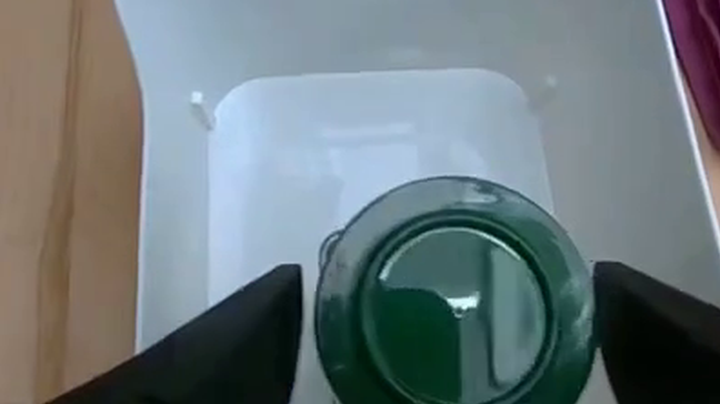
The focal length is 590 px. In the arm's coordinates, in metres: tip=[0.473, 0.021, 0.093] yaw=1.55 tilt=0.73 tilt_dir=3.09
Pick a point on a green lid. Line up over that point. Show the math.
Green lid: at (455, 308)
Spot straight below the gripper: (447, 285)
Offset right in the picture ≈ -0.002 m
Offset up in the picture ≈ -0.007 m
Picture right, in the arm's axes = (cos(yaw), sin(yaw)) = (cos(1.55), sin(1.55)) = (0.021, 1.000)
Picture up, in the arm's axes = (-sin(yaw), cos(yaw)) = (-1.000, 0.021)
Move = offset right × picture right + offset up × picture up = -0.002 × (0.021, 1.000) + (-0.007) × (-1.000, 0.021) = (0.007, -0.002) m
New position = tip + move = (0.473, 0.021) + (0.007, -0.002) = (0.480, 0.019) m
Length of the move = √(0.007² + (-0.002)²) = 0.007 m
Lined up before the move (within 0.02 m)? 0.007 < 0.02, so yes
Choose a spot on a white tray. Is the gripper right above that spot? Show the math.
White tray: at (335, 91)
Spot straight below the gripper: (447, 285)
Offset right in the picture ≈ -0.030 m
Offset up in the picture ≈ 0.091 m
Picture right, in the arm's axes = (cos(yaw), sin(yaw)) = (cos(1.55), sin(1.55)) = (0.021, 1.000)
Picture up, in the arm's axes = (-sin(yaw), cos(yaw)) = (-1.000, 0.021)
Move = offset right × picture right + offset up × picture up = -0.030 × (0.021, 1.000) + 0.091 × (-1.000, 0.021) = (-0.092, -0.028) m
New position = tip + move = (0.473, 0.021) + (-0.092, -0.028) = (0.381, -0.007) m
Length of the move = √((-0.092)² + (-0.028)²) = 0.096 m
Lined up (within 0.02 m)? 0.096 ≥ 0.02, so no
